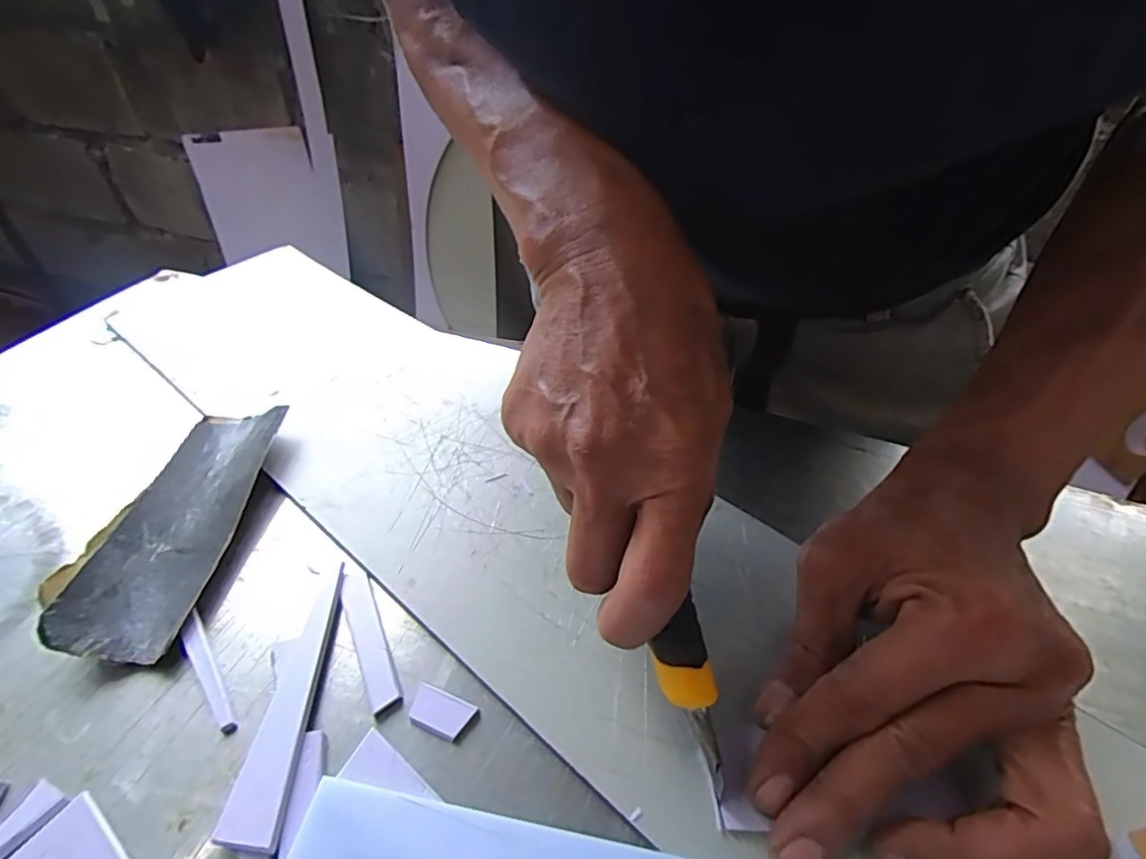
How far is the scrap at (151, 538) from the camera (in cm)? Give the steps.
Opposite edges: (287, 405), (82, 656)
Actual size ≈ 15.0 cm
Size in the image = √((287 - 82)² + (656 - 405)²) = 324 px
Focal length ≈ 600 px
Depth = focal length · actual size / size in the image = 600 · 15.0 / 324 = 27.8 cm
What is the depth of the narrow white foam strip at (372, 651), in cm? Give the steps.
Opposite edges: (349, 571), (388, 709)
Actual size ≈ 5.8 cm
Size in the image = √((388 - 349)² + (709 - 571)²) = 143 px
Depth = focal length · actual size / size in the image = 600 · 5.8 / 143 = 24.3 cm
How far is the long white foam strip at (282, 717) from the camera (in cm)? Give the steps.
Opposite edges: (335, 564), (260, 856)
Actual size ≈ 11.3 cm
Size in the image = √((335 - 260)² + (856 - 564)²) = 301 px
Depth = focal length · actual size / size in the image = 600 · 11.3 / 301 = 22.5 cm
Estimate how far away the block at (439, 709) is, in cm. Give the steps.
Opposite edges: (414, 695), (470, 723)
Actual size ≈ 2.3 cm
Size in the image = √((470 - 414)² + (723 - 695)²) = 63 px
Depth = focal length · actual size / size in the image = 600 · 2.3 / 63 = 21.9 cm
